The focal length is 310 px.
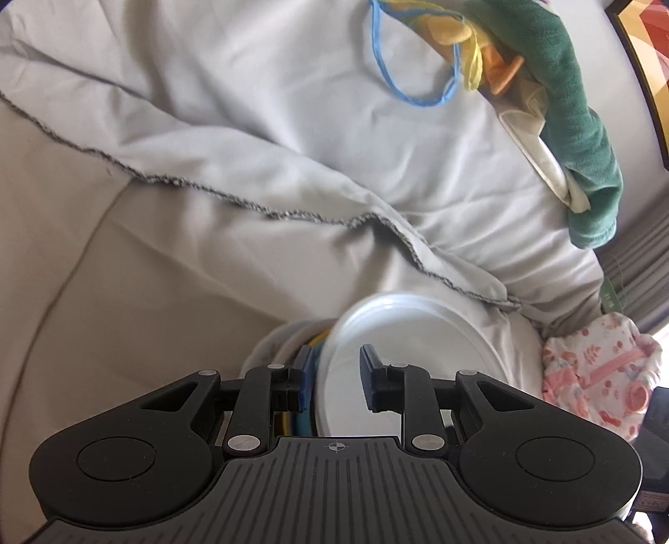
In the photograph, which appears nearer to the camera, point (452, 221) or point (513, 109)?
point (513, 109)

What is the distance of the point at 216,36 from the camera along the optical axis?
0.925ft

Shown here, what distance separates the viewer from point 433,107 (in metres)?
0.398

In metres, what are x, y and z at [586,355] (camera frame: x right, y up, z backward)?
(0.671, -0.211, -0.615)

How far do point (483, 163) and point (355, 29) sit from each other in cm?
30.0

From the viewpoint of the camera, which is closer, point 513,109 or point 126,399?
point 126,399

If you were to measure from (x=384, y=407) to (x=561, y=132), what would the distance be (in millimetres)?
542

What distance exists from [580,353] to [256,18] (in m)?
0.985

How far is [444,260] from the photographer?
1.964ft

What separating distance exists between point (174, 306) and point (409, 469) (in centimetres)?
24.2

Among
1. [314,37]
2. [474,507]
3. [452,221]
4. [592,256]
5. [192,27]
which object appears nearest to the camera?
[474,507]

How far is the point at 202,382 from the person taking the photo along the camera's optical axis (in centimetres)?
8.4

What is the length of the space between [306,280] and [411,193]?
0.267 meters

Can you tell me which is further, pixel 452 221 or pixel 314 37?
pixel 452 221

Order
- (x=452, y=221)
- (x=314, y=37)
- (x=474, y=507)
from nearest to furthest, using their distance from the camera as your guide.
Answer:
(x=474, y=507)
(x=314, y=37)
(x=452, y=221)

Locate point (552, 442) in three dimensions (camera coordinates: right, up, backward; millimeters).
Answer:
(50, -38, -51)

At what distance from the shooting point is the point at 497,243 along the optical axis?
1.953ft

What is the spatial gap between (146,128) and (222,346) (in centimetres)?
29.4

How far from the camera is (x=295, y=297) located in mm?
317

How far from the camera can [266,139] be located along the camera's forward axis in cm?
40.4

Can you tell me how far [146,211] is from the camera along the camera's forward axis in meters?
0.279

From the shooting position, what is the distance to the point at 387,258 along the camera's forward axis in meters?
0.447

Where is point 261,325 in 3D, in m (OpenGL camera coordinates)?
(-0.067, -0.045, -0.277)
